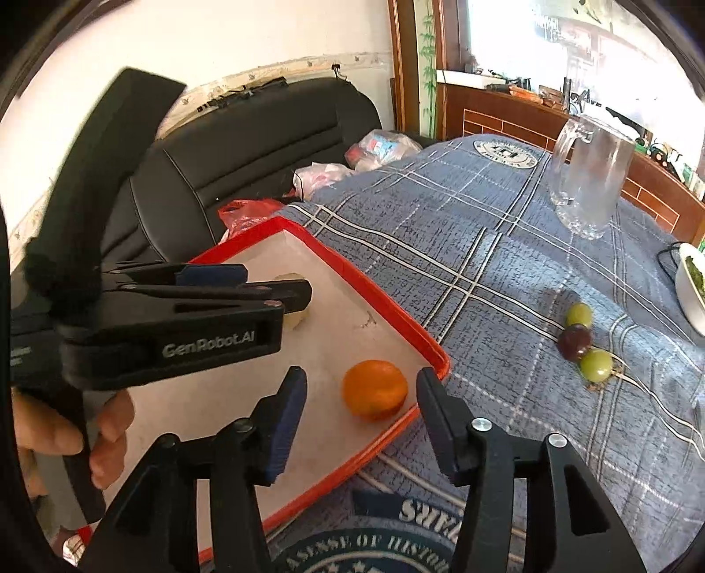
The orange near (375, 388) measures 0.035m across.
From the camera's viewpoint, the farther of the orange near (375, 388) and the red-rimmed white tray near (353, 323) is the red-rimmed white tray.
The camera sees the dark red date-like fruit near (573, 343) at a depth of 0.150m.
